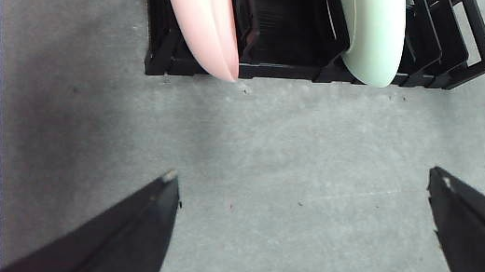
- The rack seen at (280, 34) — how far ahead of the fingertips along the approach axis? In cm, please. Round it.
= 34
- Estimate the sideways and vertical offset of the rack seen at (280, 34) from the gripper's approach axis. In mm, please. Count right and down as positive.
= -28, 43
